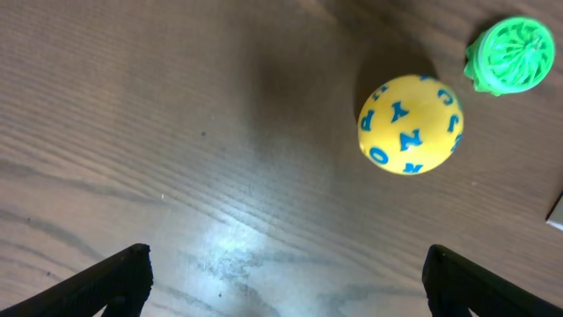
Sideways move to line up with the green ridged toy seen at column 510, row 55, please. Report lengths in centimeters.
Right 16.1 cm.
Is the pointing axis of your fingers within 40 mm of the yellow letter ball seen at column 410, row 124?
No.
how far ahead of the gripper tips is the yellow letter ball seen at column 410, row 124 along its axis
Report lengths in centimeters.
8.9 cm.
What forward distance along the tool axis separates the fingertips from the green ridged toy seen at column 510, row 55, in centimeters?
14.2 cm.
